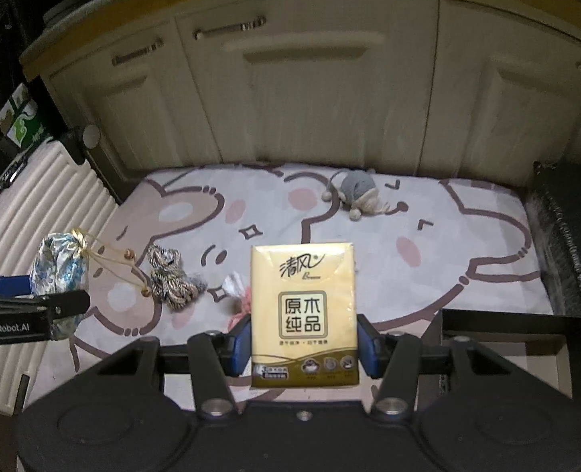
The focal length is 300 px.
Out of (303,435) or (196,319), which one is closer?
(303,435)

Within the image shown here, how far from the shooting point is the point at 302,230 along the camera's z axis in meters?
0.347

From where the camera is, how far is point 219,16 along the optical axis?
266mm

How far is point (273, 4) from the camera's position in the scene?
0.257 meters

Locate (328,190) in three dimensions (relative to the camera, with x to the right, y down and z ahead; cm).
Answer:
(4.7, -5.7, 36.9)

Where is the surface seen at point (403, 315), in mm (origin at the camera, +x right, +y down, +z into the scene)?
(115, 81, 282)

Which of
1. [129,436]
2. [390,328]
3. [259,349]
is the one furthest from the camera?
[390,328]

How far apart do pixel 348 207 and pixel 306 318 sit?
264mm

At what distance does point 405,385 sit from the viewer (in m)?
0.060

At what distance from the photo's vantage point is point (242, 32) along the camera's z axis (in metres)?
0.283

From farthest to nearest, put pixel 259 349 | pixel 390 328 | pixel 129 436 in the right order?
pixel 390 328 > pixel 259 349 > pixel 129 436

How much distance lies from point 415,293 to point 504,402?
0.267 m

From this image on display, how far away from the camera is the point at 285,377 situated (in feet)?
0.348

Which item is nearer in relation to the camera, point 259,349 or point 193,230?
point 259,349

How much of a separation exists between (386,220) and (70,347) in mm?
455

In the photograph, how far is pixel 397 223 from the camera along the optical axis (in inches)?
13.71

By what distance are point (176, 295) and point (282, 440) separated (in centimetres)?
30.1

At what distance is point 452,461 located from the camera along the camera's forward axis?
3.3cm

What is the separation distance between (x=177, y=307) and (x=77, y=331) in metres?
0.169

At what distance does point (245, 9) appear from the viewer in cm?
25.7

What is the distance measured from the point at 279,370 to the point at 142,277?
11.72 inches

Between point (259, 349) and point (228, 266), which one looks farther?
point (228, 266)

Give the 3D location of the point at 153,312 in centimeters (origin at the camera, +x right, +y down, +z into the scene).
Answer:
(-16.3, 8.9, 31.8)
